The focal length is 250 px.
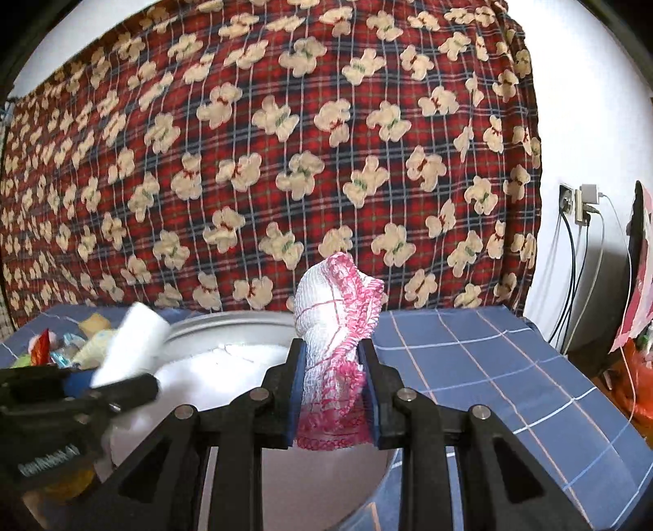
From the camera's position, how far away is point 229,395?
0.237 m

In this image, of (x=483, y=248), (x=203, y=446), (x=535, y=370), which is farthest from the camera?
(x=483, y=248)

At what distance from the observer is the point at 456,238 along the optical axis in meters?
0.413

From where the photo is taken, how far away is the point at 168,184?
332mm

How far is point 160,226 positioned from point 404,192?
0.422 m

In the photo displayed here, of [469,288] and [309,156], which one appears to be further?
[469,288]

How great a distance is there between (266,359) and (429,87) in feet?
1.673

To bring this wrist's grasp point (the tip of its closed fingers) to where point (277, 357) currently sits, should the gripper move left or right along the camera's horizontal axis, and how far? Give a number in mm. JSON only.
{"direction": "left", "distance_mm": 66}

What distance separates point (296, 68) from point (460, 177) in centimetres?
33.5

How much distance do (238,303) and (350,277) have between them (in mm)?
352

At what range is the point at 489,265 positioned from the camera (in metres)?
0.435

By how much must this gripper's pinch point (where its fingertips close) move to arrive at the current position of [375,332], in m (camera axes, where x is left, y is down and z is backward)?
(-0.071, 0.044, -0.255)

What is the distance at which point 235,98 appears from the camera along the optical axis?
295mm

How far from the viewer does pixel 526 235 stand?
1.253ft

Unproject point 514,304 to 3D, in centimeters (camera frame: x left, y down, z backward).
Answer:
(-39.9, 4.9, -43.3)

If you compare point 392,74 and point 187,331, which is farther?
point 392,74

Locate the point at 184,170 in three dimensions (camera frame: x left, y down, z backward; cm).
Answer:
(23.5, -18.0, -32.9)

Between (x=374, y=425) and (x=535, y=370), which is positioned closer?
(x=374, y=425)

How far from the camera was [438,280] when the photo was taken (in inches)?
17.28

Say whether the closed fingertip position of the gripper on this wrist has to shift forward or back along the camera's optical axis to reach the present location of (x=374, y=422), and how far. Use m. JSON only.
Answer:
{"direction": "back", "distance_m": 0.058}

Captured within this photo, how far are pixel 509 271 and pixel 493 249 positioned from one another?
62 millimetres

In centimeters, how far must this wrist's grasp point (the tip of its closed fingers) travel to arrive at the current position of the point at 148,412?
19.2

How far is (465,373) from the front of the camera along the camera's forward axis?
0.908 feet

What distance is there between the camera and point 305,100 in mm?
320

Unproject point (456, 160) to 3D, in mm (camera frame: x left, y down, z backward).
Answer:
(-216, -207, -353)

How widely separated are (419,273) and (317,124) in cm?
30.7

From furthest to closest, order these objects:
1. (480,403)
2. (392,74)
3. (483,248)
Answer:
(483,248) > (392,74) > (480,403)
